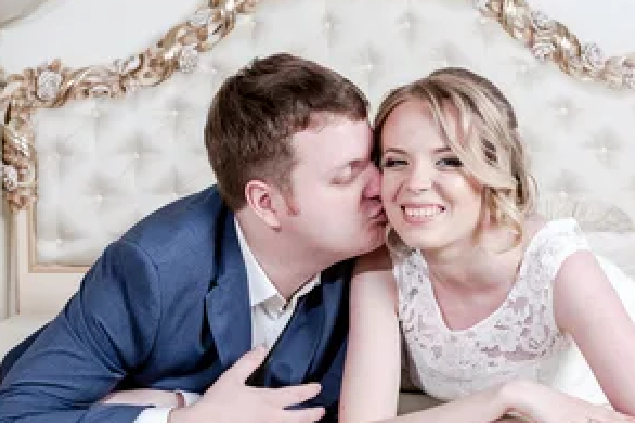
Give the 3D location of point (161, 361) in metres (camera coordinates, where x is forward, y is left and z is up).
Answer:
(2.27, 0.27, -0.26)

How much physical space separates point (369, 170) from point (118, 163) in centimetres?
210

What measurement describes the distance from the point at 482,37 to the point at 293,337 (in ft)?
6.88

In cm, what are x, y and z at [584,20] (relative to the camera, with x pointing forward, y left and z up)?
(434, -87, 62)

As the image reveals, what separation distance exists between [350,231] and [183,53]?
2107mm

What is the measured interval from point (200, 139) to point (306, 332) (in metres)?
1.92

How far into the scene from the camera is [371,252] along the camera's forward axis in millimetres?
2462

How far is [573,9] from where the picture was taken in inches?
171

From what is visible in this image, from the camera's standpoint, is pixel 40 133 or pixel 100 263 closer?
pixel 100 263

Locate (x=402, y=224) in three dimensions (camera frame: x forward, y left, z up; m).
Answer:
(2.19, -0.14, -0.02)

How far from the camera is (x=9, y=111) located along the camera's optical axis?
427 centimetres

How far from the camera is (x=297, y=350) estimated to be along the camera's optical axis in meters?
2.38

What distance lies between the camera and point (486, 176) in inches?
84.6

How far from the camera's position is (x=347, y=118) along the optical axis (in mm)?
2260

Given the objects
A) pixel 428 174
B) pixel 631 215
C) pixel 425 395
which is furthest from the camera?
pixel 631 215

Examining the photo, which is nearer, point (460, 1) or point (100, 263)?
point (100, 263)

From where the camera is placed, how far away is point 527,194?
2313mm

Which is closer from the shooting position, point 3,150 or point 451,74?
point 451,74

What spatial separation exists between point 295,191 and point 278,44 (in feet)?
6.92

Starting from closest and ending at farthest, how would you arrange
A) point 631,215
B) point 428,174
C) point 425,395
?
point 428,174 < point 425,395 < point 631,215

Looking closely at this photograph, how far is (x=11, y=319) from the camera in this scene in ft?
13.6

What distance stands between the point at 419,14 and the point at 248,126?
2.09 metres

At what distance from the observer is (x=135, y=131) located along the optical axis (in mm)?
4258
